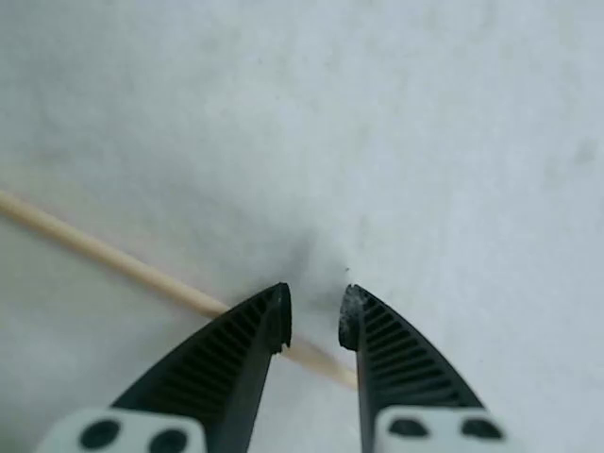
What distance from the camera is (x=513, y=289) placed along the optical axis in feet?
0.590

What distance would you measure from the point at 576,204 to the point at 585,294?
4.1 cm

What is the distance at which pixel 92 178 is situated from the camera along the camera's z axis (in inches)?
5.76

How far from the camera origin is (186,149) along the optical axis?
149 millimetres

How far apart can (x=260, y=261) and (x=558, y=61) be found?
0.138m

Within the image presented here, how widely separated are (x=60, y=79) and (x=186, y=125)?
41 millimetres

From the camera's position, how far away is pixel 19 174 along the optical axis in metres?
0.142

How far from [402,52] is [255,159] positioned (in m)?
0.066

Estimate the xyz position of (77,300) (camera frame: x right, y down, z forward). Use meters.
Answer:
(-0.077, 0.028, 0.152)

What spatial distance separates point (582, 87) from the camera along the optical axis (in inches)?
6.65

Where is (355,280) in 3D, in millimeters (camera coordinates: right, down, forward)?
(23, 24, 168)

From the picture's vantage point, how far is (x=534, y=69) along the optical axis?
0.164 metres

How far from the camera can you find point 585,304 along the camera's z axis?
18.7cm

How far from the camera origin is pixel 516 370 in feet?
0.614

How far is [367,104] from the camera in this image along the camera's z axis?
15.6 cm

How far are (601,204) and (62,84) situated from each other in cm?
21.0

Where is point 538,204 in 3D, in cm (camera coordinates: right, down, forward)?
(9.8, -0.6, 17.5)

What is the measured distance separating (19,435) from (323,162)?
0.152 m
